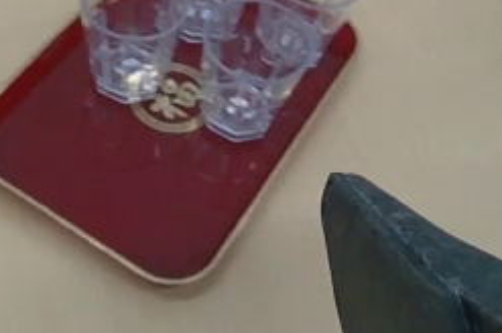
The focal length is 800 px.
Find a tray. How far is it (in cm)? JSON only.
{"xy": [133, 177], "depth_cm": 47.0}
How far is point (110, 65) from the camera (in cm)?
48.3
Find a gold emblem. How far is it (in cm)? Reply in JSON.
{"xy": [173, 112], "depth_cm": 50.2}
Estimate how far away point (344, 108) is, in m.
0.521
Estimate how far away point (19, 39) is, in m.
0.526
